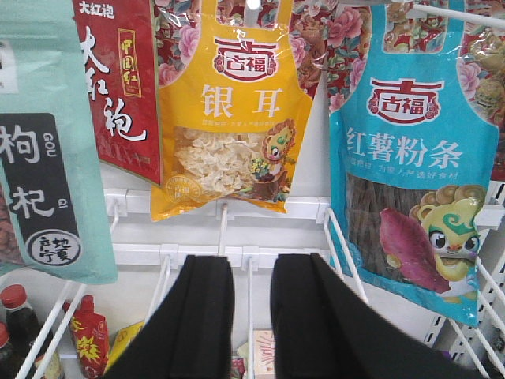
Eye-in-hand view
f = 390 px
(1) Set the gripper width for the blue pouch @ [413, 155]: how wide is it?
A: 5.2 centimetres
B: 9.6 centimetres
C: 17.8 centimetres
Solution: C: 17.8 centimetres
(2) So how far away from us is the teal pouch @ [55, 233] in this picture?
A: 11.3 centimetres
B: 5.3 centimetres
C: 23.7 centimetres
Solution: C: 23.7 centimetres
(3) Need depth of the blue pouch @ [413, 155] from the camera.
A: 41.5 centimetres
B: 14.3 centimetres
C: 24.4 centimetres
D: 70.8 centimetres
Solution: A: 41.5 centimetres
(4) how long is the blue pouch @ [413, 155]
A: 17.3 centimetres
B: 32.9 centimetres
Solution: B: 32.9 centimetres
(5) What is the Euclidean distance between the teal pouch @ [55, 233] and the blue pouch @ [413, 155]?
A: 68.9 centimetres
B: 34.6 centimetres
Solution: B: 34.6 centimetres
